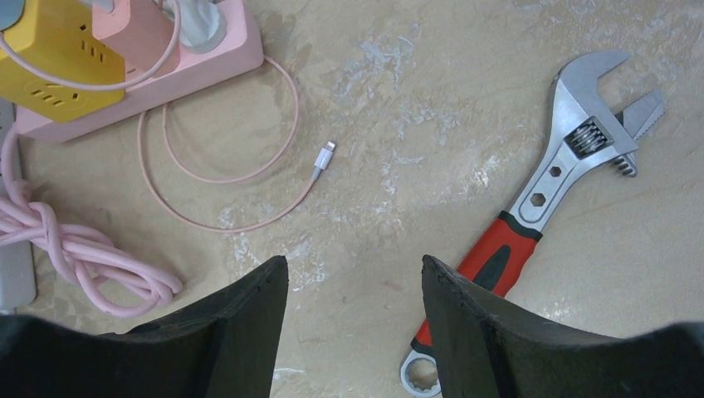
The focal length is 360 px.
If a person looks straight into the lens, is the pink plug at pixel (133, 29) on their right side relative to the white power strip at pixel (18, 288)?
no
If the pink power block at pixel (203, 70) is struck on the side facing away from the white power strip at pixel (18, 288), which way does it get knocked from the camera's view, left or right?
left
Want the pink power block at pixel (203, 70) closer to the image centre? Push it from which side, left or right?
left
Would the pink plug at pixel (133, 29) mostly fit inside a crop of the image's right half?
no
